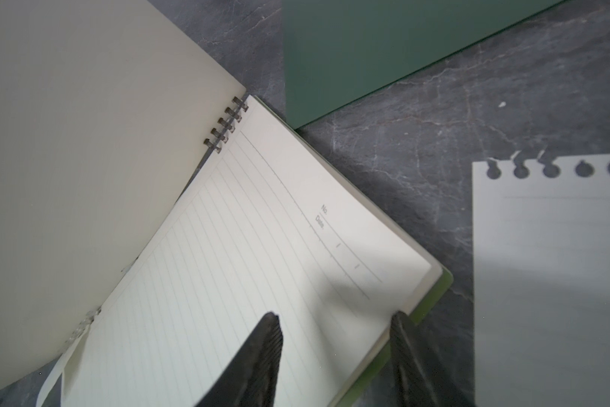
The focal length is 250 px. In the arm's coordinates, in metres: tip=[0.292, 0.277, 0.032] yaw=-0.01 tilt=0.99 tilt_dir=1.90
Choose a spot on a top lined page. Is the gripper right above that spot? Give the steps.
Top lined page: at (268, 238)
Where the gripper would land: (355, 323)
Offset right in the picture ≈ -0.051 m
Offset up in the picture ≈ 0.038 m
Picture right, in the arm's axes = (cos(yaw), sin(yaw)) = (cos(-0.01), sin(-0.01)) = (1.000, -0.010)
Picture up, in the arm's axes = (-sin(yaw), cos(yaw)) = (0.010, 1.000)
Move = offset right * picture right + offset up * picture up = -0.051 * (1.000, -0.010) + 0.038 * (0.010, 1.000) = (-0.051, 0.039) m
New position = tip + move = (0.292, 0.277) + (-0.051, 0.039) = (0.241, 0.316) m
Distance to move = sqrt((-0.051)^2 + 0.039^2) = 0.064 m
Lined up (within 0.02 m)? 0.064 >= 0.02, so no
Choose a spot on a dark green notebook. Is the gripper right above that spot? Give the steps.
Dark green notebook: at (378, 16)
Where the gripper would land: (355, 323)
Offset right in the picture ≈ 0.023 m
Offset up in the picture ≈ 0.171 m
Picture right, in the arm's axes = (cos(yaw), sin(yaw)) = (cos(-0.01), sin(-0.01)) = (1.000, -0.010)
Picture up, in the arm's axes = (-sin(yaw), cos(yaw)) = (0.010, 1.000)
Move = offset right * picture right + offset up * picture up = 0.023 * (1.000, -0.010) + 0.171 * (0.010, 1.000) = (0.025, 0.171) m
New position = tip + move = (0.292, 0.277) + (0.025, 0.171) = (0.317, 0.448) m
Distance to move = sqrt(0.025^2 + 0.171^2) = 0.173 m
Lined up (within 0.02 m)? 0.173 >= 0.02, so no
